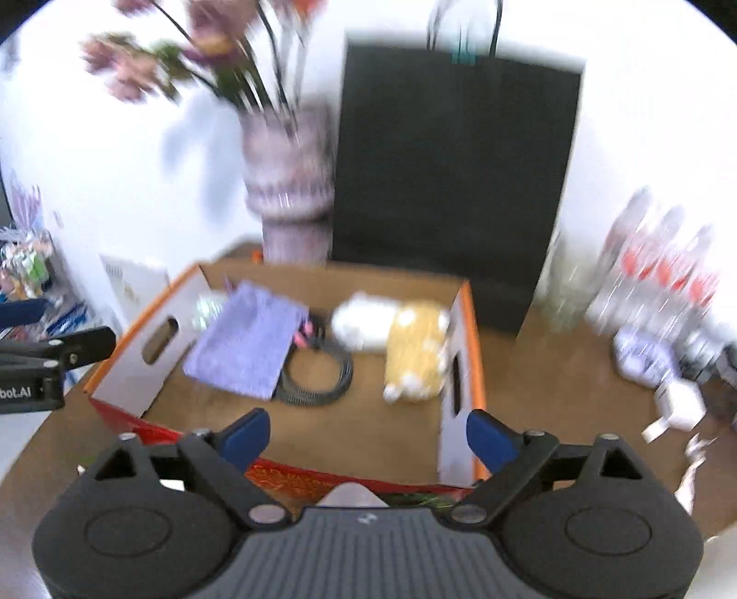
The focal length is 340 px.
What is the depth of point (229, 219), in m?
0.605
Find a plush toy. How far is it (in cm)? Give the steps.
Pixel: (415, 344)
Edges: (387, 350), (447, 354)
Span in pixels = sqrt((447 - 387)^2 + (354 - 350)^2) = 60 px
Actual span ≈ 5.6 cm
Distance from the camera = focal length * actual span / span in pixels = 340 * 5.6 / 60 = 31.7 cm
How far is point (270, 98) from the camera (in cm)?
32.5
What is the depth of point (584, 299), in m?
0.376
